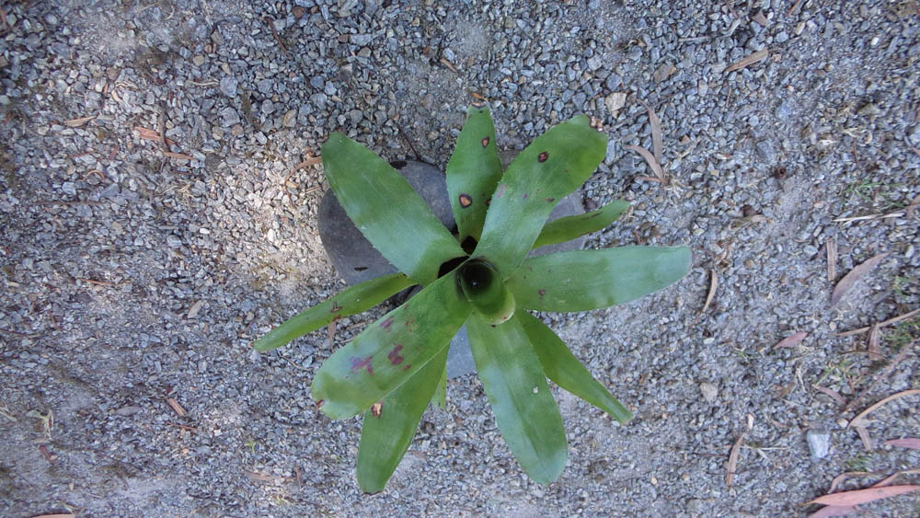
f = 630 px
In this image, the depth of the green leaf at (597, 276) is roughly 26.6in.
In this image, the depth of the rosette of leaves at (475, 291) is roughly 27.6in.
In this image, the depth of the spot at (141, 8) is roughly 39.4in.
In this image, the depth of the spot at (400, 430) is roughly 29.1in.
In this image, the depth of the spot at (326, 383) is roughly 24.5in.
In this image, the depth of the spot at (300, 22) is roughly 40.1in.
